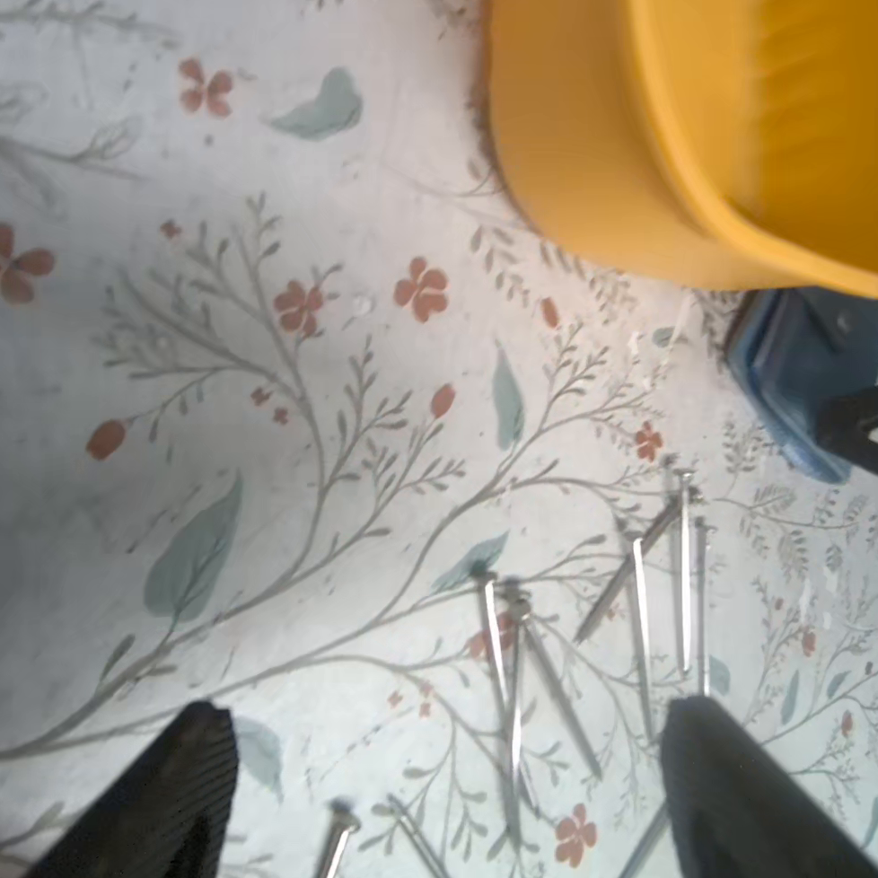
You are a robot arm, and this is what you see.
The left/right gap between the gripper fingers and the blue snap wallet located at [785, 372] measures 14.0 centimetres right.
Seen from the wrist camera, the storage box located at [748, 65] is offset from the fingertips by 12.6 centimetres right.
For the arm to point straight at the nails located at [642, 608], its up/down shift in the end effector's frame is 6.9 centimetres down.
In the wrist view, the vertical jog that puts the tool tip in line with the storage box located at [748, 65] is 8.7 centimetres up.
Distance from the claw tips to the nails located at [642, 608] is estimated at 13.3 centimetres.
